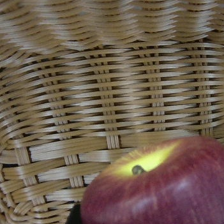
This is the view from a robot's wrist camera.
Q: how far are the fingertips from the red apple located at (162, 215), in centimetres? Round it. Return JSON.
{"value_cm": 5}

